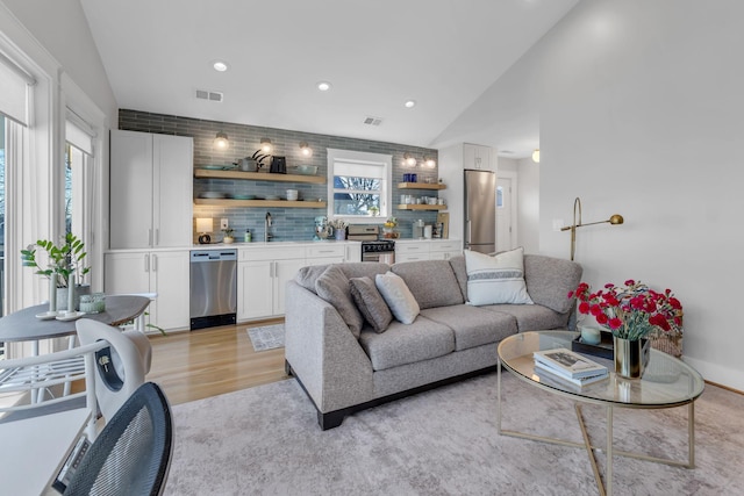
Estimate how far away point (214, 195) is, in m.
4.332
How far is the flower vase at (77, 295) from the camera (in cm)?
178.3
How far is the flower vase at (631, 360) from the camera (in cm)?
169.4
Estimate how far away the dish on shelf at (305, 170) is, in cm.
491.0
